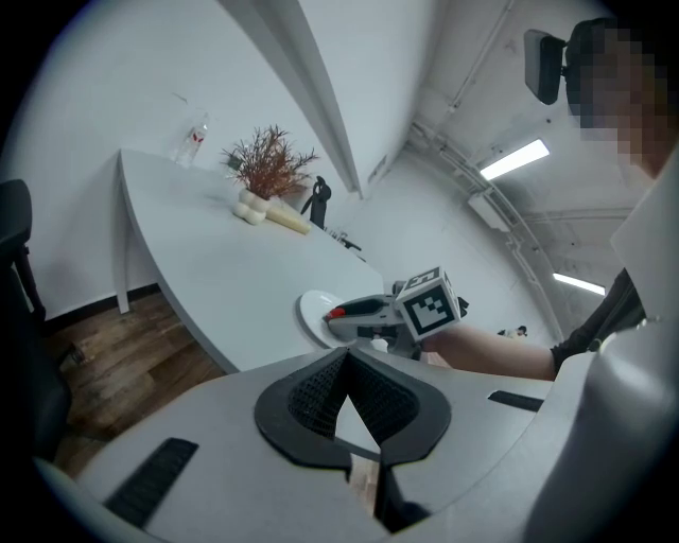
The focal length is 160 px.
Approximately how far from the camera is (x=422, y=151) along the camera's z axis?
8.962ft

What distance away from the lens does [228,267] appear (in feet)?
0.74

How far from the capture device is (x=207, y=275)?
183 millimetres

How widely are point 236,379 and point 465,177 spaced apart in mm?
4258

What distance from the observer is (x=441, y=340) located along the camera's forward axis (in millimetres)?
220

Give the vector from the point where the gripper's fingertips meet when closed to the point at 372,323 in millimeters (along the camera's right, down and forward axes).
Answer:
(35, 22, 111)

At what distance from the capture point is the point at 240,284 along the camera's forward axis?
0.705ft

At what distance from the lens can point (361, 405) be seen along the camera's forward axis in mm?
82

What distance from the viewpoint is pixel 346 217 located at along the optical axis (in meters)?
3.26

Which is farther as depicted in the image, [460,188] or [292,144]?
[460,188]

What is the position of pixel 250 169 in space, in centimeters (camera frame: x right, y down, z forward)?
(-23.4, -26.1, 33.7)

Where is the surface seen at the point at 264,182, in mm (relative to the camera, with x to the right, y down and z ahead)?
(-203, -230, 364)

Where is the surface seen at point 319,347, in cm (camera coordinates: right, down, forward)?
(-3.3, 11.0, 21.7)

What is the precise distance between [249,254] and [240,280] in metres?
0.09

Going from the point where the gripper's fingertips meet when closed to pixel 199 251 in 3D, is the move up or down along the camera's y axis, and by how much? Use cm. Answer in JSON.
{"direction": "up", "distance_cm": 8.3}

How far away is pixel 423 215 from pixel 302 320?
3664 millimetres

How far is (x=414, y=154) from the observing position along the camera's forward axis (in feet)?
9.54

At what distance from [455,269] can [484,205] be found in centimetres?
152.7

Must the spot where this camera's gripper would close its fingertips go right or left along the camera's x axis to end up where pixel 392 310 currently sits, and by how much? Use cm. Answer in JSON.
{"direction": "right", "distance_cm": 6.8}

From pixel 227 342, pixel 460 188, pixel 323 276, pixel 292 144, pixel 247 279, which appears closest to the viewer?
pixel 227 342

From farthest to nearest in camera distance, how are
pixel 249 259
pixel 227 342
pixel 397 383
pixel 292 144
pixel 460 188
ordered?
pixel 460 188
pixel 292 144
pixel 249 259
pixel 227 342
pixel 397 383

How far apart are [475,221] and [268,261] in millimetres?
4249

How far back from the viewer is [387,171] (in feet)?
10.18

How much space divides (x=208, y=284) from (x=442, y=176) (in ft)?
13.73

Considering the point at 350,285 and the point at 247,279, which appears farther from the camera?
the point at 350,285

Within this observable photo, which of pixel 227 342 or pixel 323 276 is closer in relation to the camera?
pixel 227 342

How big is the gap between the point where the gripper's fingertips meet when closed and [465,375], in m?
0.07
